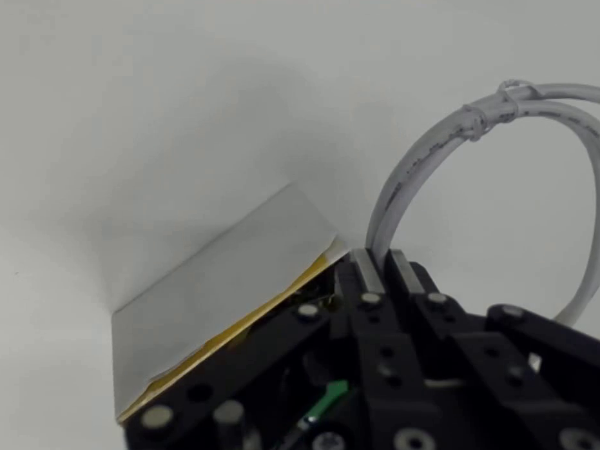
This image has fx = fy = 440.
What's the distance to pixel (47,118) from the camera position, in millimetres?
259 millimetres.
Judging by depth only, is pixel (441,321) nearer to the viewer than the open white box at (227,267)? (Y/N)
Y.
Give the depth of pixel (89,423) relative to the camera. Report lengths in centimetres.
37.9 centimetres.
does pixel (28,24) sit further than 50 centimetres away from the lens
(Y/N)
N.
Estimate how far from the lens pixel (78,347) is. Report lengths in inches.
13.4 inches.
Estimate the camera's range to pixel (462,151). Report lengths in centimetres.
39.0 centimetres.
